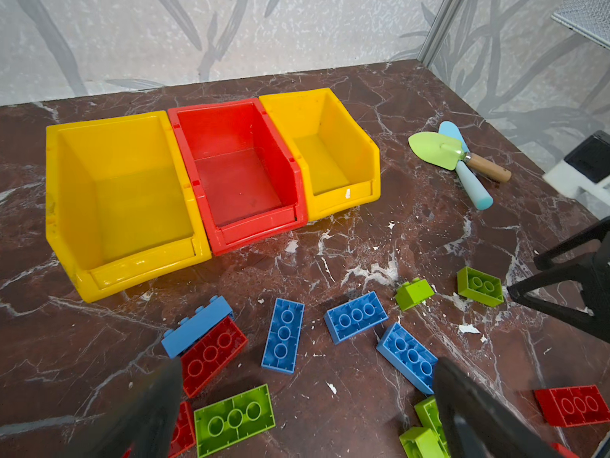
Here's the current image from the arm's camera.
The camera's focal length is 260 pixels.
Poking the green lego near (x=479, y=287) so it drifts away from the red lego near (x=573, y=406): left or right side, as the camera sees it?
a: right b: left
a
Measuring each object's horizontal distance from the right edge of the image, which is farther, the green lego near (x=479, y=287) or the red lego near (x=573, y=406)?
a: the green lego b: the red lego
a
